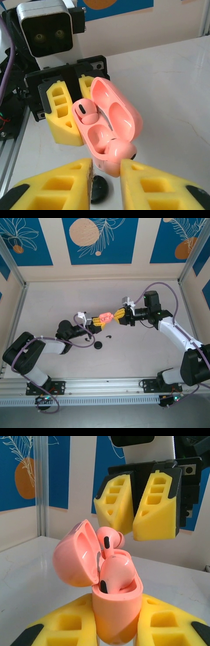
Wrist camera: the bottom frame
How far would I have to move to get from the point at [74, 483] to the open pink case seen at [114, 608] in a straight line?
roughly 72.5 centimetres

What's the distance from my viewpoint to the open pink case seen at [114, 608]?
roughly 6.3 centimetres

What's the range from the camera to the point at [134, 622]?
roughly 6.8 centimetres

